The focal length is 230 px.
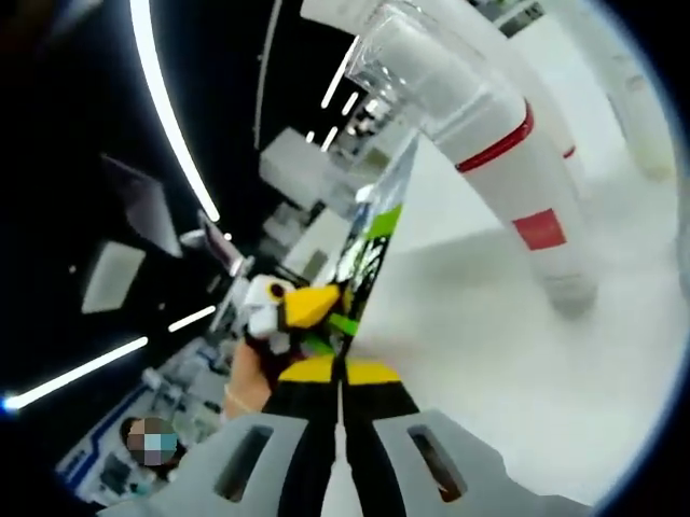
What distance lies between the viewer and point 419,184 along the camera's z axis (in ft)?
1.082

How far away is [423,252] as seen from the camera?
0.693 ft

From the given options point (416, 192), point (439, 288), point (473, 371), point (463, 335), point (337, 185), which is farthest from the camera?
point (337, 185)

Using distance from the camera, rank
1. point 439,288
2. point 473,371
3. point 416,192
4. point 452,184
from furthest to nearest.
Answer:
point 416,192 > point 452,184 > point 439,288 > point 473,371

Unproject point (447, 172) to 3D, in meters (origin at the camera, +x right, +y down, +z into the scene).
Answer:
(0.139, -0.112, 0.264)

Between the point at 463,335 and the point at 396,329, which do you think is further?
the point at 396,329

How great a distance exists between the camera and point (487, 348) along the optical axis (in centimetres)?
9.4

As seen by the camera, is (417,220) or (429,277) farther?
(417,220)

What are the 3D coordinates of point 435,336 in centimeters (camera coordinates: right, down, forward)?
(6.0, 5.1, 13.4)

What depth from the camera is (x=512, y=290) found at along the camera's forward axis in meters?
0.100

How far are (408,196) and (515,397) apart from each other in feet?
1.070

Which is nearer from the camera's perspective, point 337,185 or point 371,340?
point 371,340

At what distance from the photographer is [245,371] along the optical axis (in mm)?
222

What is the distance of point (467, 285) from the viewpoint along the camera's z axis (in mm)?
136

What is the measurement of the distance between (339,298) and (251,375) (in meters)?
0.153

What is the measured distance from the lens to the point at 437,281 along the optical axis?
0.166 metres

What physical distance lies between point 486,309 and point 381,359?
9.3 cm

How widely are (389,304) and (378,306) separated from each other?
0.019 meters

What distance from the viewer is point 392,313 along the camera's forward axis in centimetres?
19.4

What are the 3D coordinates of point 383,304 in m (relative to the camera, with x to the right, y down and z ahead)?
(0.040, 0.045, 0.218)

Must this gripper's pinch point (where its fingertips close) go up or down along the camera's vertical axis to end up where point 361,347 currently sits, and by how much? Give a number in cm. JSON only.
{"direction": "down", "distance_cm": 2.8}

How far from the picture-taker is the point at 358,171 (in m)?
3.304

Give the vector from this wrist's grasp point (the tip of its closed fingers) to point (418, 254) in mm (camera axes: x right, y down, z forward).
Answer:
(63, -59, 88)

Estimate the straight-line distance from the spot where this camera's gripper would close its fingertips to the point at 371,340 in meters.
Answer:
0.073

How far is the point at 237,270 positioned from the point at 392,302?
0.767 meters

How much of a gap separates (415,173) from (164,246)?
1119 mm

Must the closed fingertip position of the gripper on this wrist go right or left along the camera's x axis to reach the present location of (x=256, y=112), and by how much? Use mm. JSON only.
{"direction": "left", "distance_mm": 1445}
